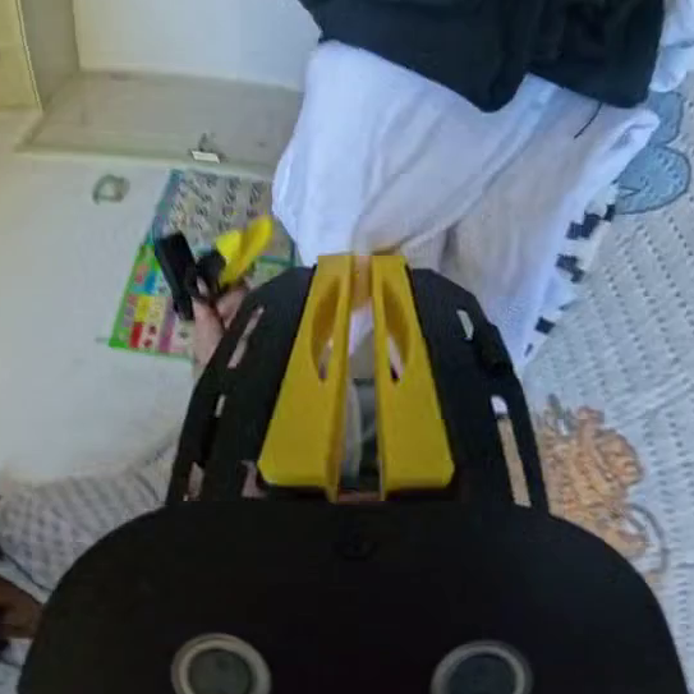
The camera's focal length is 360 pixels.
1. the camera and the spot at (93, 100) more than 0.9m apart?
yes
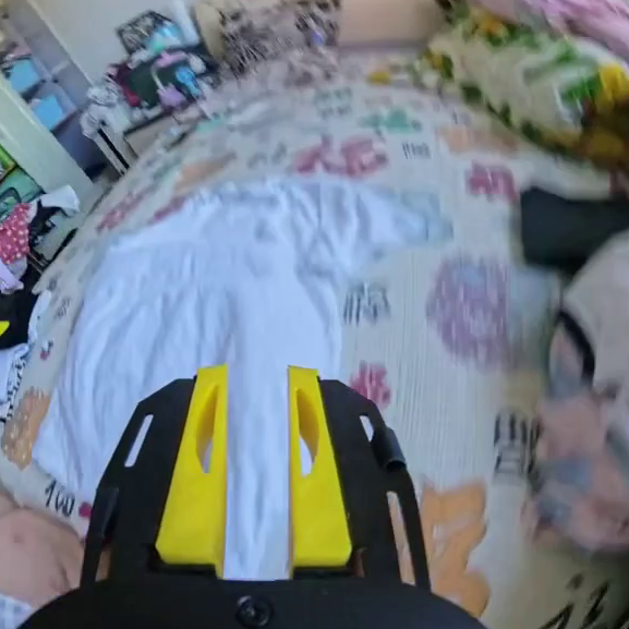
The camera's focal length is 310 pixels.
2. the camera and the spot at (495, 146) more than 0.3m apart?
yes
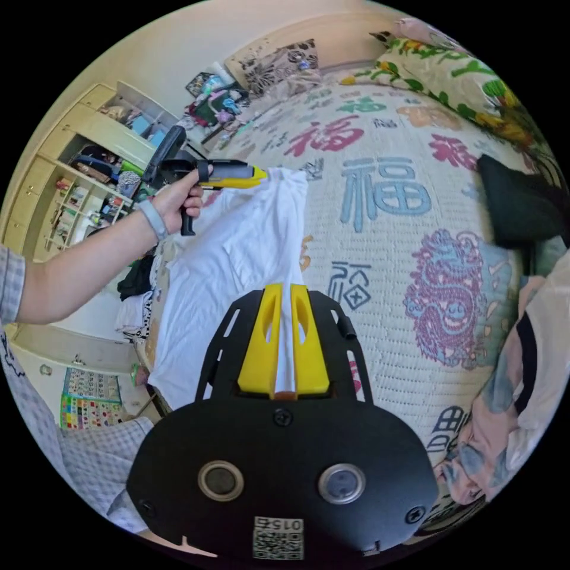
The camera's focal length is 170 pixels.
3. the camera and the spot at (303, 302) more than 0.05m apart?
yes
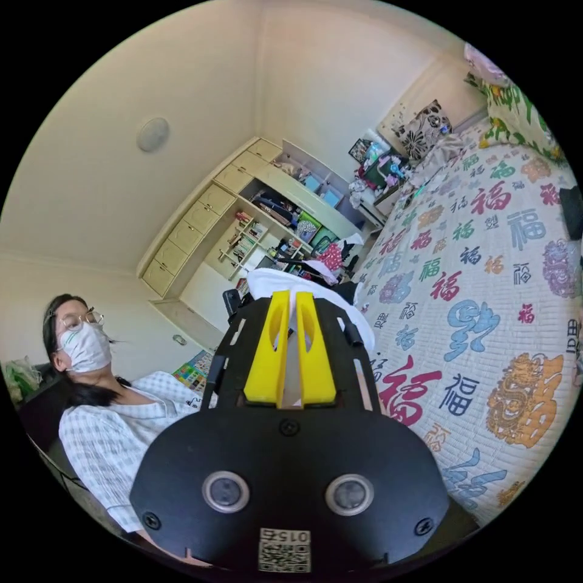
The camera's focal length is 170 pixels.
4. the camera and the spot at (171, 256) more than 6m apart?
no
